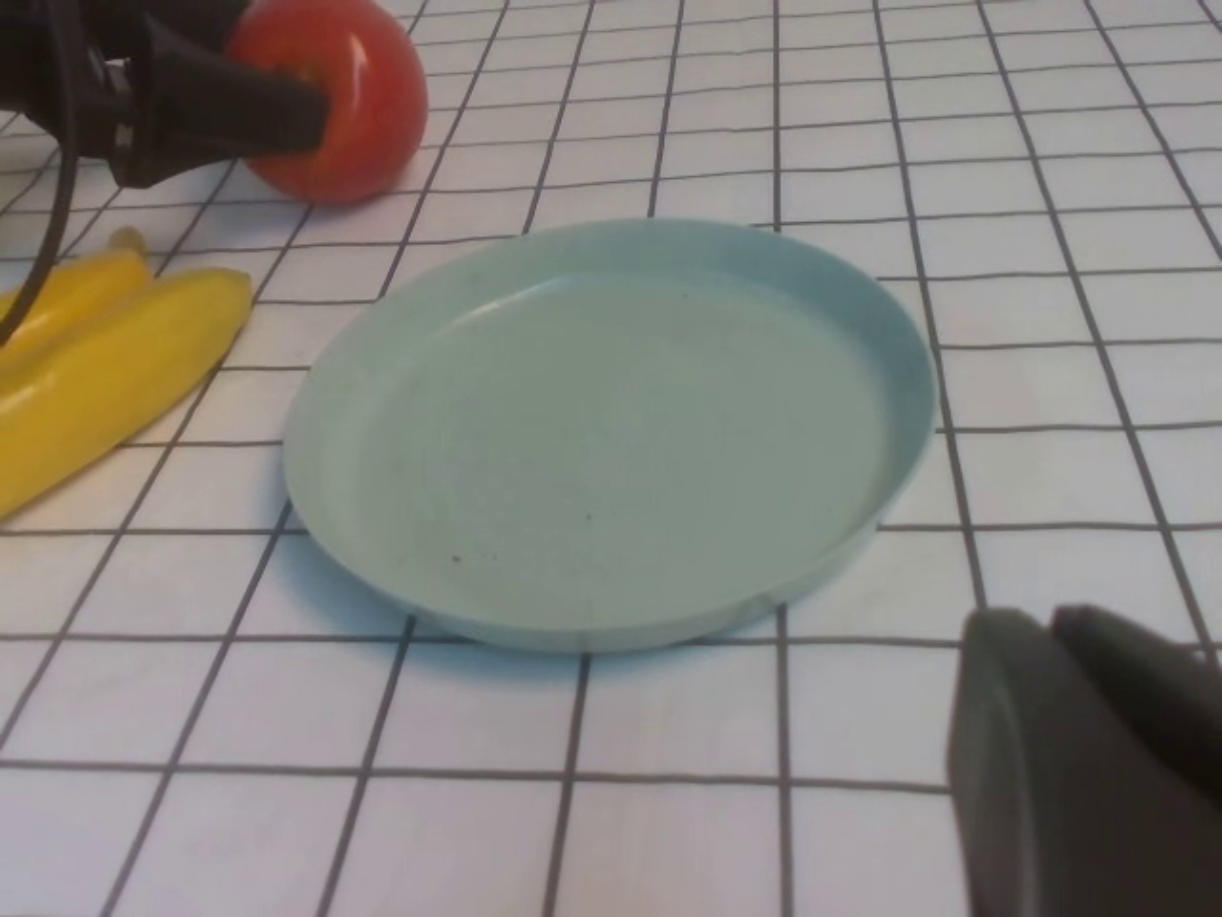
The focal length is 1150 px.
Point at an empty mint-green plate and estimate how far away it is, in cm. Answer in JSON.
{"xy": [841, 325], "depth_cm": 37.3}
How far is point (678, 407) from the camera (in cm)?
35.8
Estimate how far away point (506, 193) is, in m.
0.48
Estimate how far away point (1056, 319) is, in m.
0.38
